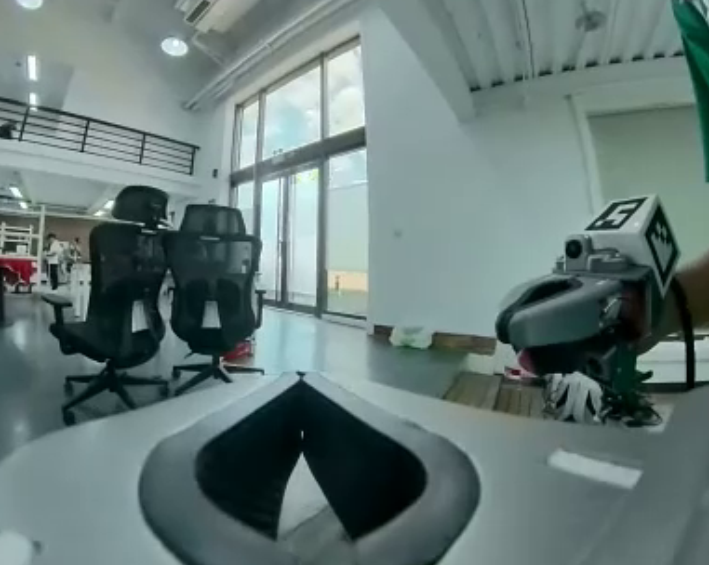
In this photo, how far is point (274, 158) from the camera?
14.916ft

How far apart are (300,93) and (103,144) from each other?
4084 mm

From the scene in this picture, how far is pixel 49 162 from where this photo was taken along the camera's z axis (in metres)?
2.827

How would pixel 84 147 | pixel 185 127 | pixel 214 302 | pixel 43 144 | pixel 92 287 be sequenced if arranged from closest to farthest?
1. pixel 92 287
2. pixel 214 302
3. pixel 43 144
4. pixel 84 147
5. pixel 185 127

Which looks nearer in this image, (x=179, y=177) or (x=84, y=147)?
(x=84, y=147)

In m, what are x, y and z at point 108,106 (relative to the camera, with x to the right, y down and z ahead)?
(-4.841, -3.445, 3.588)

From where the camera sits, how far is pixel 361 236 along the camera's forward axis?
3811mm

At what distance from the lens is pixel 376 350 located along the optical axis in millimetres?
2836

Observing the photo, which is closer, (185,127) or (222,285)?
(222,285)

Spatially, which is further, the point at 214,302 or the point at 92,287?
the point at 214,302

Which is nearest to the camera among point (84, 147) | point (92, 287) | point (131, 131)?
point (92, 287)

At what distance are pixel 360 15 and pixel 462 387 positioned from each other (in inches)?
189.43

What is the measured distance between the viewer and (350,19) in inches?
124.00

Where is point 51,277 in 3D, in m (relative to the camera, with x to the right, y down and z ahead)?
(-5.728, 0.158, 3.540)

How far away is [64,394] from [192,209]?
1.369m

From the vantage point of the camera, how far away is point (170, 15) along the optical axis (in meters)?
3.191

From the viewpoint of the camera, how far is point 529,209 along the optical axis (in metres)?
2.452

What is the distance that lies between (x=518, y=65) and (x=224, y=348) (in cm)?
325.8

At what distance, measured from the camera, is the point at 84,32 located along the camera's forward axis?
257.3 cm

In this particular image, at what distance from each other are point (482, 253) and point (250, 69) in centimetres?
520.6

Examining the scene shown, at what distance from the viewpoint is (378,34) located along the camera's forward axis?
2.975 metres

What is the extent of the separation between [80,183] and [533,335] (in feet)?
22.168

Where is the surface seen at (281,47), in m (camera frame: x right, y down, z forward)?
(-1.115, -4.069, 3.730)
